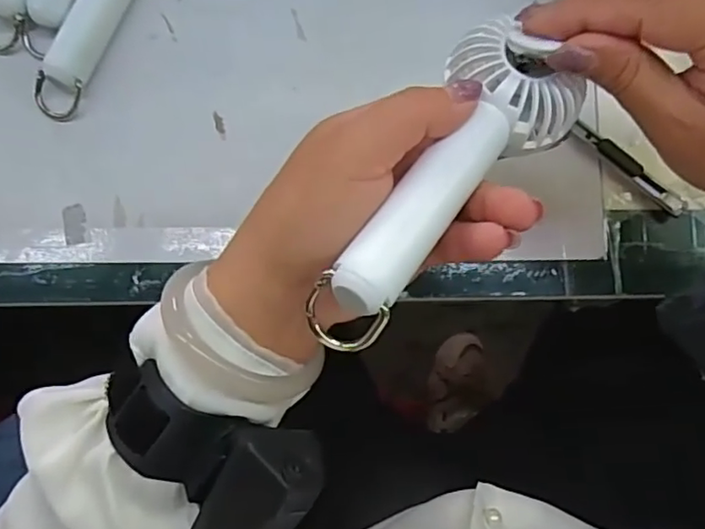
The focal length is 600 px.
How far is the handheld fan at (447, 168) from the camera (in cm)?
22.2
